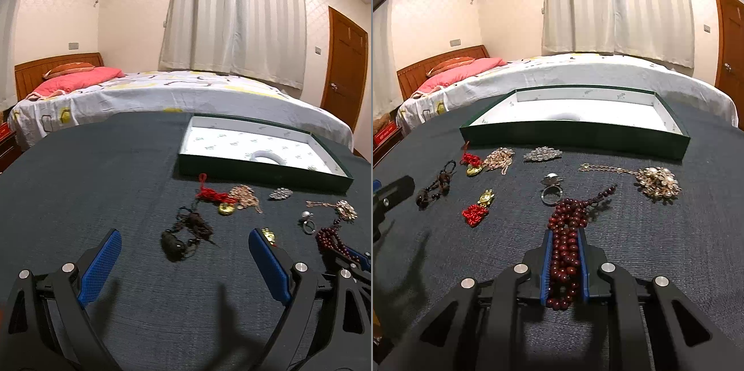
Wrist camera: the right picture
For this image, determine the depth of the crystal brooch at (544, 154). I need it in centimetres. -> roughly 20.0 cm
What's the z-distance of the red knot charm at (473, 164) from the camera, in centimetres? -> roughly 20.0 cm
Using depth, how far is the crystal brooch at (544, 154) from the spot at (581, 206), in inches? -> roughly 3.6 in
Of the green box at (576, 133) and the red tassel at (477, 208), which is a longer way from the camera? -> the green box
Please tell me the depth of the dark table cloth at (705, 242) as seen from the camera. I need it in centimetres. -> roughly 10.3 cm
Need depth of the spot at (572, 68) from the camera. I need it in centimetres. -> roughly 51.1 cm
